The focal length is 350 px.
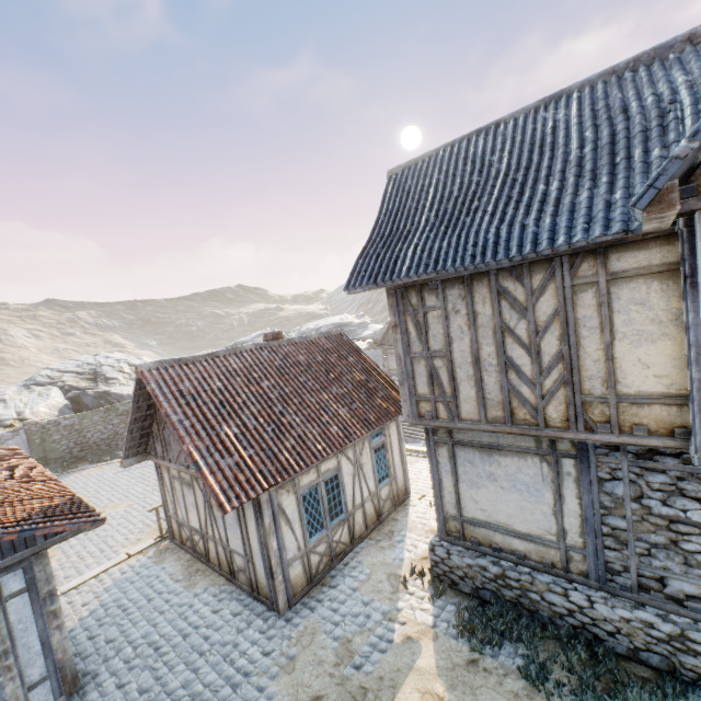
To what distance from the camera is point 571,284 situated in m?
5.27

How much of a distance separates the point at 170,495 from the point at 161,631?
3.85m

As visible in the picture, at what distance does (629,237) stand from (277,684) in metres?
9.32

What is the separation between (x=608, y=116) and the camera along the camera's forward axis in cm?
568

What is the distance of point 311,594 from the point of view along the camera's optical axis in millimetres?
8469

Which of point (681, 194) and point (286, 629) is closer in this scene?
point (681, 194)

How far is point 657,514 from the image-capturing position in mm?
5566

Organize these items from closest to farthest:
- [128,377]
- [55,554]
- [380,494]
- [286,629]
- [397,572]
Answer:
[286,629]
[397,572]
[380,494]
[55,554]
[128,377]

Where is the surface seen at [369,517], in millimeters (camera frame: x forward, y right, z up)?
(10539, 576, -5023)

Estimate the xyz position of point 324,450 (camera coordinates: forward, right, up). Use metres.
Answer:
(9.27, -0.68, -2.65)

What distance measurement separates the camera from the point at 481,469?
732cm

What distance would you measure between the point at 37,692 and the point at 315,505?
594 cm

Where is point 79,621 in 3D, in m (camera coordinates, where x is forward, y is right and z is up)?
(8.70, -6.73, -6.73)

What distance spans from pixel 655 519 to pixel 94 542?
52.2 ft

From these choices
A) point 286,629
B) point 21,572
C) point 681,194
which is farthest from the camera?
point 286,629

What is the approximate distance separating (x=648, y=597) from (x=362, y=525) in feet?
21.3

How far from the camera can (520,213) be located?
575cm

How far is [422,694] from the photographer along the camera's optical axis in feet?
19.4

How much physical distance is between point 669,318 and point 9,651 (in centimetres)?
1181

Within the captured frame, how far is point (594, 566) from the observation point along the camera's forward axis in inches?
245

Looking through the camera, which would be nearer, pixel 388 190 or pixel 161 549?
pixel 388 190

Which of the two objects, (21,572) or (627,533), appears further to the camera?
(21,572)

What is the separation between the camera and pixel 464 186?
7055 mm
